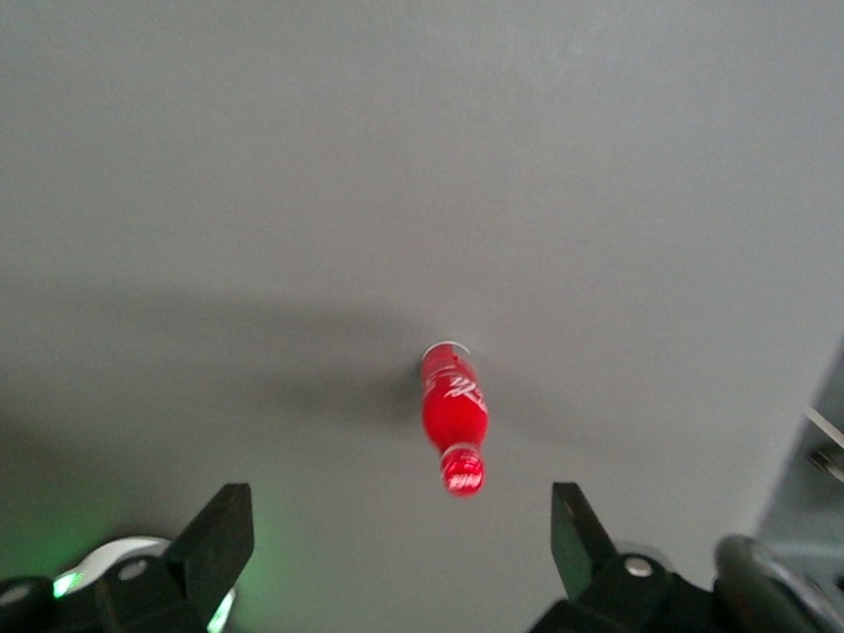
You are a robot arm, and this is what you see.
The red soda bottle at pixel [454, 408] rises 20.5 centimeters from the tabletop.
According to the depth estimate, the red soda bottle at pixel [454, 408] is 36.3 centimeters from the camera.
